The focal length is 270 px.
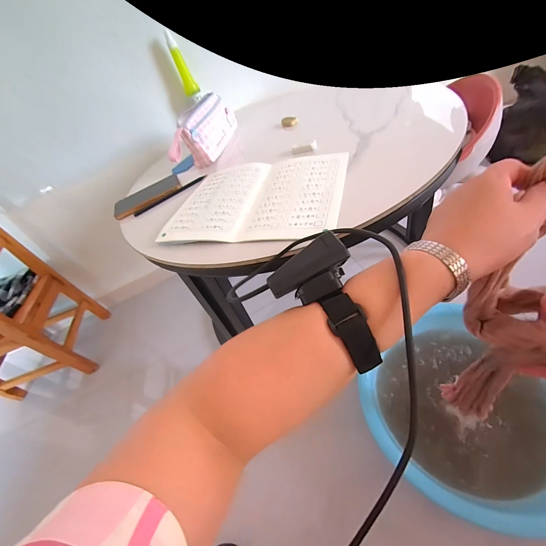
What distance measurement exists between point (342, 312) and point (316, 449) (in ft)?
1.84

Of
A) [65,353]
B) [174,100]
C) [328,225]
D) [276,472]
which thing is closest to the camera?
[328,225]

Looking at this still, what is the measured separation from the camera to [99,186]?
1078 mm

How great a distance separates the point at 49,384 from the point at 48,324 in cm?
24.9

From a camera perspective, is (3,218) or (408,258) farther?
(3,218)

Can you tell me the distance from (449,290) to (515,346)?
0.597 ft

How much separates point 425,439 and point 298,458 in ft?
0.91

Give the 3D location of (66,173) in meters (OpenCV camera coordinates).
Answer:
(-0.748, -0.362, 0.980)

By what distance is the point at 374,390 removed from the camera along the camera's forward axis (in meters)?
0.53

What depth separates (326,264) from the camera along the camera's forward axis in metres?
0.21

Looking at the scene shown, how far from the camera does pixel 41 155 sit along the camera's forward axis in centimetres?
93.3

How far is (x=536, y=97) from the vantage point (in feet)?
2.75

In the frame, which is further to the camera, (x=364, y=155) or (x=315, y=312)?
(x=364, y=155)

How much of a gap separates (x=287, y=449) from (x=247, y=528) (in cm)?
15.7

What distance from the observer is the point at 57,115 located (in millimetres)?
946

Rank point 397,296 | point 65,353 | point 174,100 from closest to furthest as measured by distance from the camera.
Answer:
1. point 397,296
2. point 174,100
3. point 65,353

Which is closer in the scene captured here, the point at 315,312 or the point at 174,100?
the point at 315,312

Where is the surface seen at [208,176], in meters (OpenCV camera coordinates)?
(-0.130, -0.196, 0.549)

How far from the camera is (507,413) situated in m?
0.49

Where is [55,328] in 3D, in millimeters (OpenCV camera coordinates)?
(-949, 241, 1179)

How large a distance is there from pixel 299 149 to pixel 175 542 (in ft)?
1.72

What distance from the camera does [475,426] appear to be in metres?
0.48

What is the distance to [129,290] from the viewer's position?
1179mm
